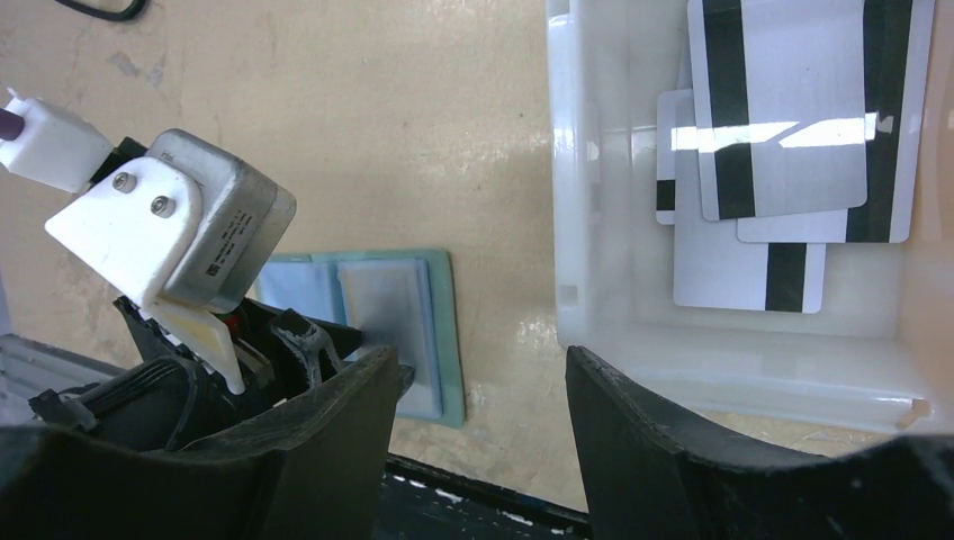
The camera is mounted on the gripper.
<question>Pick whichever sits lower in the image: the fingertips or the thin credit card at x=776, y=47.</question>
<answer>The fingertips</answer>
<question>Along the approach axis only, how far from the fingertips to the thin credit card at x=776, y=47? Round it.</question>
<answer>10 cm</answer>
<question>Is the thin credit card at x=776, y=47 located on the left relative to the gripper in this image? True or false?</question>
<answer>False</answer>
